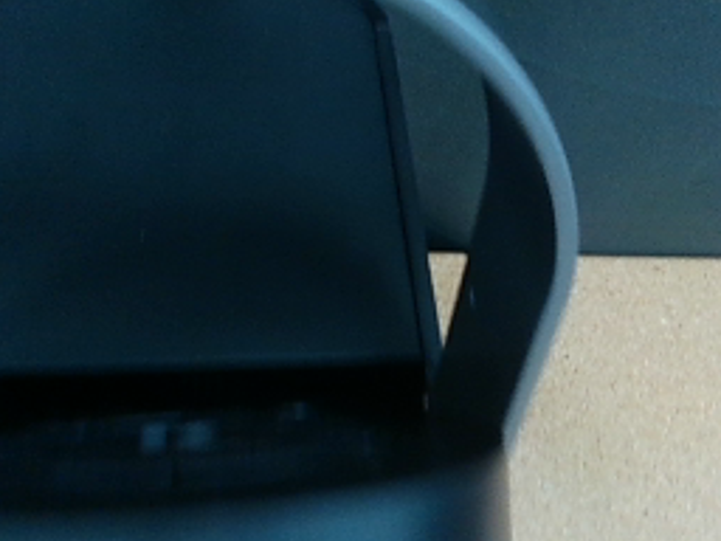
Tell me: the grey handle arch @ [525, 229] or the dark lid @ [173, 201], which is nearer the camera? I'd say the grey handle arch.
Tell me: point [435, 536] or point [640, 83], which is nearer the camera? I'd say point [435, 536].
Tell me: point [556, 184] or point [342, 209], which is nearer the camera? I'd say point [556, 184].
